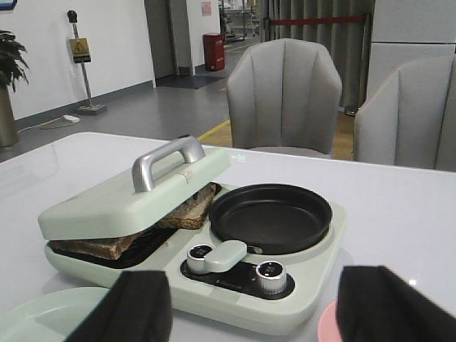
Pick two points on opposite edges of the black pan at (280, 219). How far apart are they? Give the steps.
Real span ~ 15.8 cm
Edge pixels: (209, 218), (330, 218)
Span in the image = 330 - 209 = 121 px
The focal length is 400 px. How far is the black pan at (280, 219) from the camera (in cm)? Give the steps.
Depth = focal length * real span / span in the image = 400 * 15.8 / 121 = 52.2 cm
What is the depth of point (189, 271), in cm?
45.5
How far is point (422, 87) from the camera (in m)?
1.23
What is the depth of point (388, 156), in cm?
126.1
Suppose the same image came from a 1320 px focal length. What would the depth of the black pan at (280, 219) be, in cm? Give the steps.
Depth = focal length * real span / span in the image = 1320 * 15.8 / 121 = 172.4 cm
